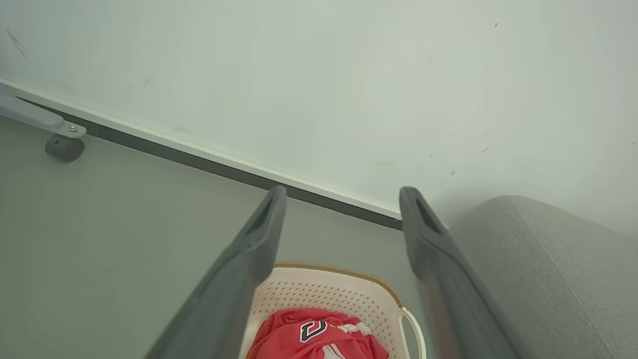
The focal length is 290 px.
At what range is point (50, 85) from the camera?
711mm

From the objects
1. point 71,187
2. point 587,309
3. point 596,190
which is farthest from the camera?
point 596,190

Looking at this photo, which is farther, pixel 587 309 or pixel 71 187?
pixel 71 187

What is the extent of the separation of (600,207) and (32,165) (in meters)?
1.46

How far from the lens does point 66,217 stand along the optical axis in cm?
51.9

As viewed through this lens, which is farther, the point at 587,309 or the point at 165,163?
the point at 165,163

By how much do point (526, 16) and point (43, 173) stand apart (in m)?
0.98

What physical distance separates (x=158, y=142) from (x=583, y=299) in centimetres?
93.8

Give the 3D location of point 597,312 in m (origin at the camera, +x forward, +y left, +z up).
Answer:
(0.400, -0.448, -0.215)

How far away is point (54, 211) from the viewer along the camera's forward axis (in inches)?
20.36

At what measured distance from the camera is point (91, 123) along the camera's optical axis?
686mm

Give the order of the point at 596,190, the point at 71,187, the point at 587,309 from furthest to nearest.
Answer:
the point at 596,190
the point at 71,187
the point at 587,309

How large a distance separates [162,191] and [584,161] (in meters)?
1.08

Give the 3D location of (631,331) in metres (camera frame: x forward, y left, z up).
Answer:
(0.383, -0.499, -0.242)

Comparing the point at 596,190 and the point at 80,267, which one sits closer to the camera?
the point at 80,267

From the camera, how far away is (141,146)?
0.70m

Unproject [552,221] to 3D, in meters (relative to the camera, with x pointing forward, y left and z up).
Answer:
(0.547, -0.487, -0.087)

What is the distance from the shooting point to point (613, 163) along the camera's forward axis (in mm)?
708

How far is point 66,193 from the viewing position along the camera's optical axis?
0.55m

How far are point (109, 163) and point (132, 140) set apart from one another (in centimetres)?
9.4

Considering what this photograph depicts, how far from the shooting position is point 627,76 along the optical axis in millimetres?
567

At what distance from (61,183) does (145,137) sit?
0.703 feet

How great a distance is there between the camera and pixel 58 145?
589mm
